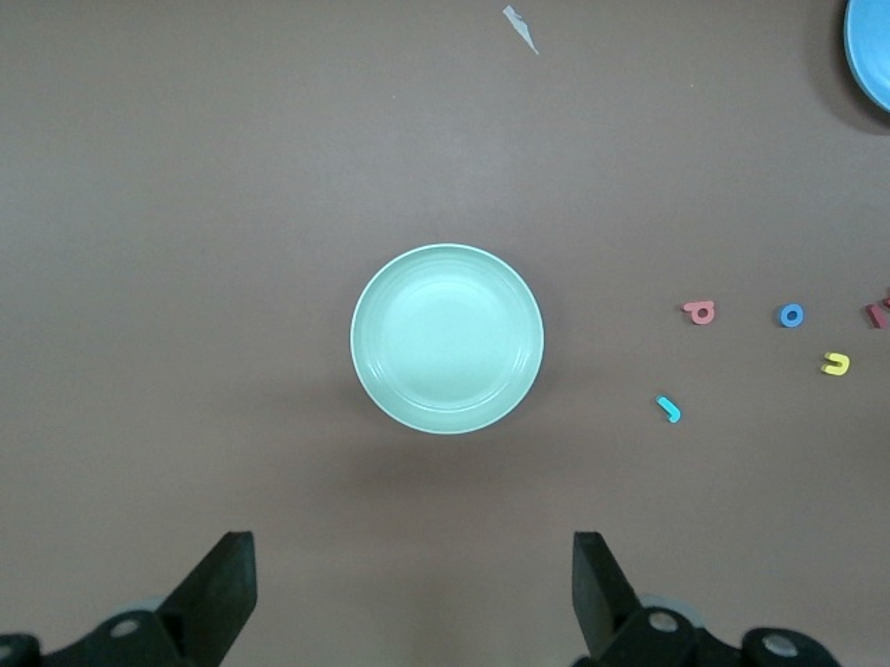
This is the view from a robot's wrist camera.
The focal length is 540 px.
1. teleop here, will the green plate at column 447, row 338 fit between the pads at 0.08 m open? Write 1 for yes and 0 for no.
0
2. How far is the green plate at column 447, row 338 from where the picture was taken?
57.3 cm.
